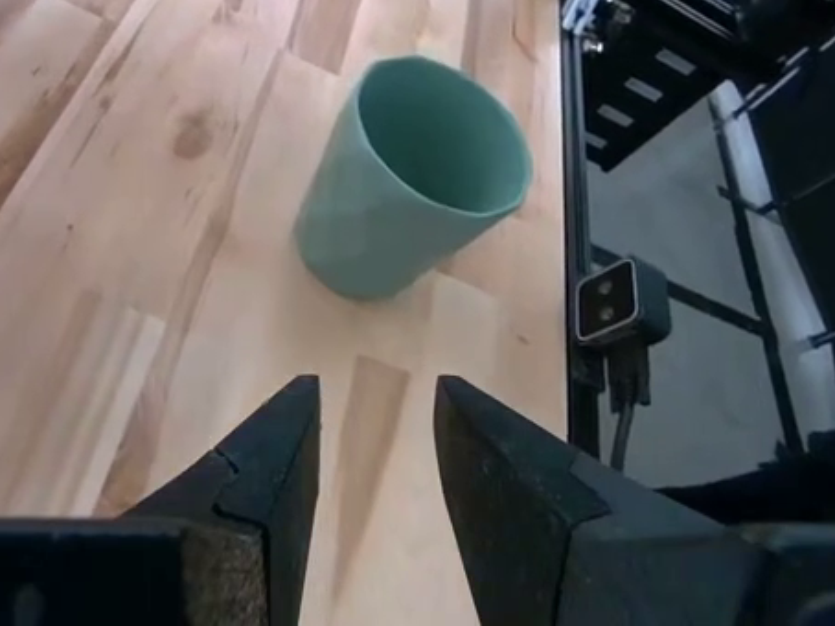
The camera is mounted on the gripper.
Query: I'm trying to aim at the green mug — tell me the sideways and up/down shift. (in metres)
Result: right 0.037 m and up 0.027 m
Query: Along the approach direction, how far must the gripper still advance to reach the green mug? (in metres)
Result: 0.222 m
